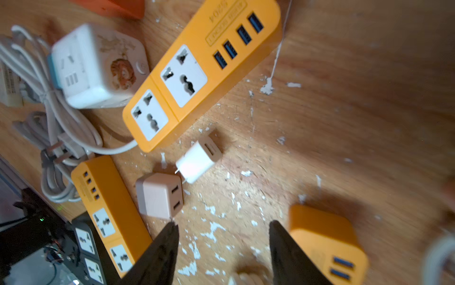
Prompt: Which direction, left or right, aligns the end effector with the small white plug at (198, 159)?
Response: Looks like left.

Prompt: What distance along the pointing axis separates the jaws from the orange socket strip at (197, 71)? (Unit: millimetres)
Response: 71 mm forward.

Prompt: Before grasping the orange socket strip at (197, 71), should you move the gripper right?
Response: no

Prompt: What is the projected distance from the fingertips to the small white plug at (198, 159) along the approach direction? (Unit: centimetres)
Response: About 5.8 cm.

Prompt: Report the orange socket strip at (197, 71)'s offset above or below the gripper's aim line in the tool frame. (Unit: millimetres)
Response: Move the gripper 77 mm up.

